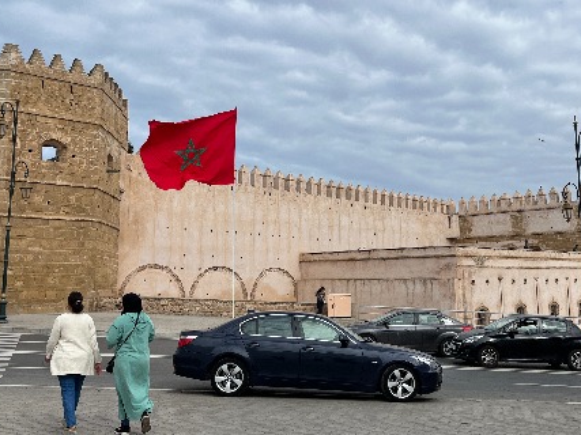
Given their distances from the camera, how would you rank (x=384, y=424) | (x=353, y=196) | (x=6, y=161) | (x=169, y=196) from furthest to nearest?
(x=353, y=196) → (x=169, y=196) → (x=6, y=161) → (x=384, y=424)

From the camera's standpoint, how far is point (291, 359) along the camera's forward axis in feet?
33.8

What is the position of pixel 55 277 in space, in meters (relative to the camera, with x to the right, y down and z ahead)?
(-10.14, 2.62, 28.06)

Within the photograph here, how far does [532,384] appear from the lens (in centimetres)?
1281

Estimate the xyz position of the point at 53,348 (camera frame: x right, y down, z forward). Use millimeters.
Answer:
(-2737, 1523, 7531)

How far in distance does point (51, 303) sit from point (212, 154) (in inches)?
486

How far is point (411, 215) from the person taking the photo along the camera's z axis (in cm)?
4389

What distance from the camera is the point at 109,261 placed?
3026 centimetres

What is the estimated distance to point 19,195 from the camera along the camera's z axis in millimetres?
27617

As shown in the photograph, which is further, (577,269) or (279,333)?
(577,269)

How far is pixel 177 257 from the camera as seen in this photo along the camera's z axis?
3287 centimetres

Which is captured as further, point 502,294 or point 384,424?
point 502,294

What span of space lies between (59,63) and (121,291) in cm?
1087

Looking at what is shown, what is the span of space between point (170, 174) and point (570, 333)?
40.7 feet

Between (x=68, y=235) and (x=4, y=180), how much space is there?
346 centimetres

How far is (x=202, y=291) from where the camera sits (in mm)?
33361

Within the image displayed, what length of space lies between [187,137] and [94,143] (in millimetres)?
11002

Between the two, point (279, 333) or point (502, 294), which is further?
point (502, 294)

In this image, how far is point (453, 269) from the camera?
95.2ft

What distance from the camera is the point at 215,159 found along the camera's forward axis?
20.1 metres

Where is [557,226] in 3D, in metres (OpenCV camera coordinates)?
(17.47, 0.58, 40.63)

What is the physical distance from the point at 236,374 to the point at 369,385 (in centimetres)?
218

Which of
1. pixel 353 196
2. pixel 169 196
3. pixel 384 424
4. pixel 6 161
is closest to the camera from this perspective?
pixel 384 424
